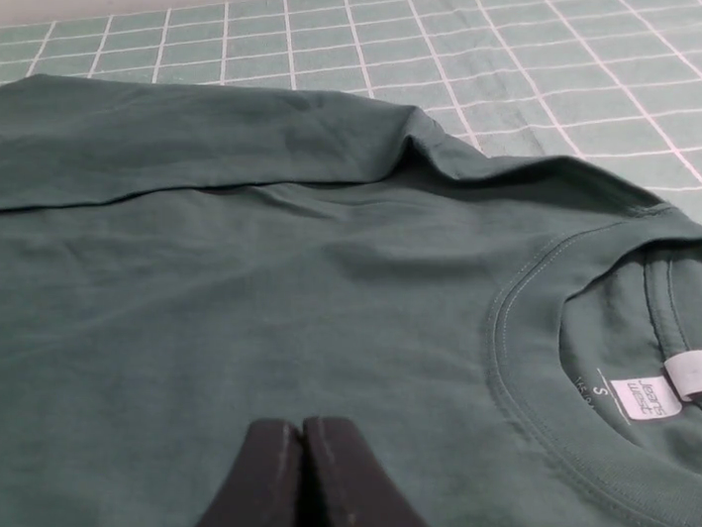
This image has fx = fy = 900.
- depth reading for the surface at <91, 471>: 32 cm
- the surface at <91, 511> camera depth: 30 cm
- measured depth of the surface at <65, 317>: 39 cm
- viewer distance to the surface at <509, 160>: 46 cm
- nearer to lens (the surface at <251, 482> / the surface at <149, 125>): The surface at <251, 482>
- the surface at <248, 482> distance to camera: 10 cm
